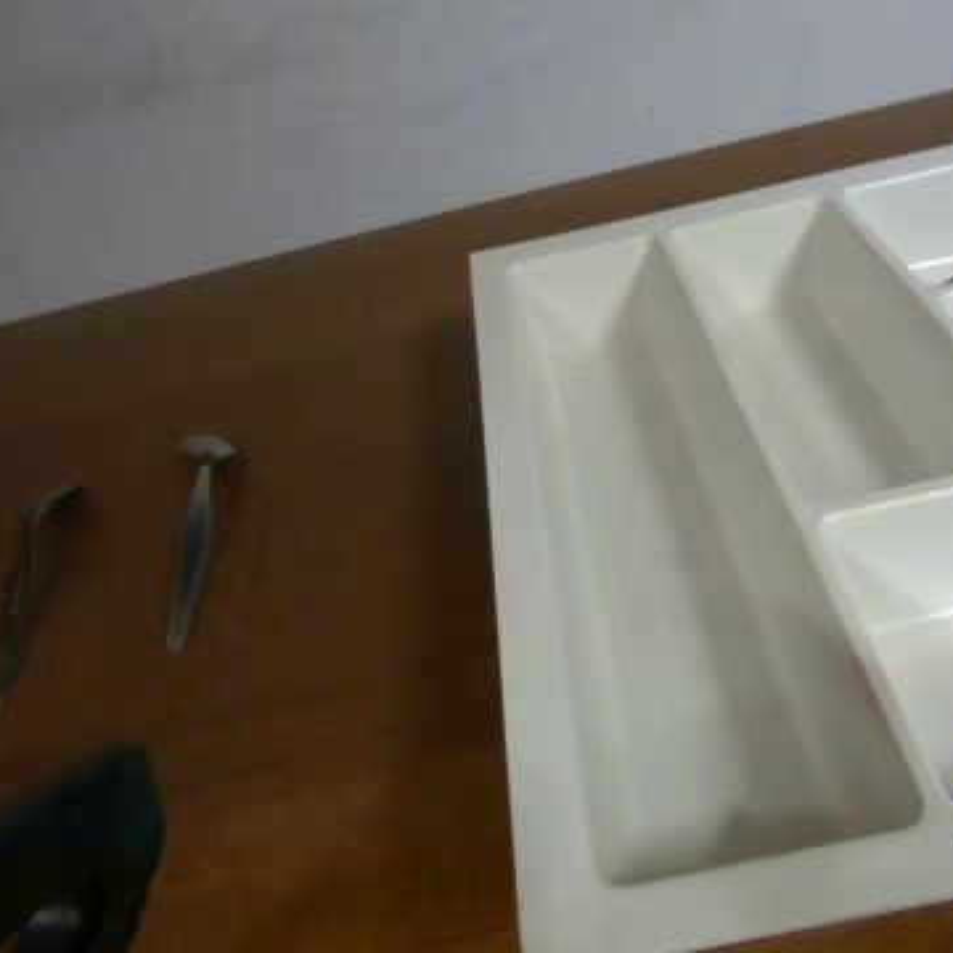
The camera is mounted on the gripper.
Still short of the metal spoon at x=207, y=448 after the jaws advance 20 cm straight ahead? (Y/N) Y
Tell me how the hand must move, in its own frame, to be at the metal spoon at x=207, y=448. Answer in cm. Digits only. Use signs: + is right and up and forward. [-18.2, -10.2, 31.8]
